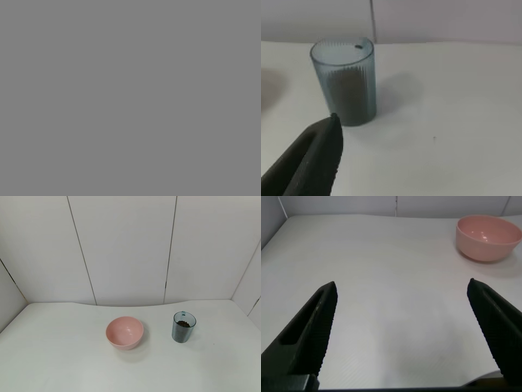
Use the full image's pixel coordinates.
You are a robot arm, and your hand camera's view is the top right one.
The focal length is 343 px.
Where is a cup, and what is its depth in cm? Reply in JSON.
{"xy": [343, 80], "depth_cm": 44.6}
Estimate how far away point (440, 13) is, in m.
0.677
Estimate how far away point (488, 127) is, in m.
0.515
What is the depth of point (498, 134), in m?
0.503
